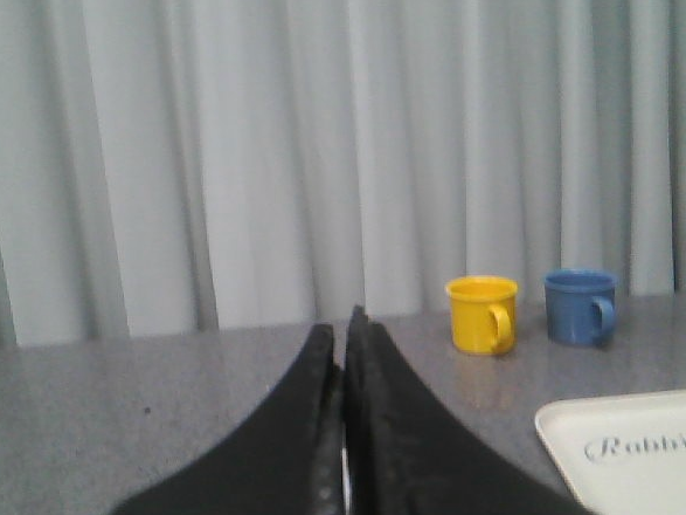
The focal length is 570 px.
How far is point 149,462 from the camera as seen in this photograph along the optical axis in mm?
485

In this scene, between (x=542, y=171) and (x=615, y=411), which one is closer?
(x=615, y=411)

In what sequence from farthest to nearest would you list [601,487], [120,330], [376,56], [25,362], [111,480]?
[120,330] > [25,362] > [376,56] > [111,480] > [601,487]

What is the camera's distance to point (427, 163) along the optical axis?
2.405 feet

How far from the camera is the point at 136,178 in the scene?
72.1cm

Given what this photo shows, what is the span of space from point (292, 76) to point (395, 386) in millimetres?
674

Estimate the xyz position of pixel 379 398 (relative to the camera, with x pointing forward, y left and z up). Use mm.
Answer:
(85, -5, -21)

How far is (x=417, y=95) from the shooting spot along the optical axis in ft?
2.345

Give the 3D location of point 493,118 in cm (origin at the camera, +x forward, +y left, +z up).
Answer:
(70.3, -18.7, 17.2)

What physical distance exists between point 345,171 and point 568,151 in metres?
0.280

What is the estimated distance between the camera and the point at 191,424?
54.2cm

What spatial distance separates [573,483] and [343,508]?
372 mm

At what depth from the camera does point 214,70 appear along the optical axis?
0.691 metres

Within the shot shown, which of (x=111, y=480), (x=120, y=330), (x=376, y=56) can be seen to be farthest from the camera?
(x=120, y=330)

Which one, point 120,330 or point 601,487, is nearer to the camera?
point 601,487

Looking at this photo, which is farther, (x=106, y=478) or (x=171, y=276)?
(x=171, y=276)

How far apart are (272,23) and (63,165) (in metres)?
0.325

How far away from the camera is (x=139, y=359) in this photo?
701mm

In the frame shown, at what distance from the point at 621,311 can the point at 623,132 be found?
0.737 feet

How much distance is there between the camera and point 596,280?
639 millimetres

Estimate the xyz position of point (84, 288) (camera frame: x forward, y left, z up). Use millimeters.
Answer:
(783, 347, -41)

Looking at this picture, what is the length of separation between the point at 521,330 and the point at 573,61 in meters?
0.330

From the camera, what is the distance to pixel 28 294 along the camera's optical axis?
762mm
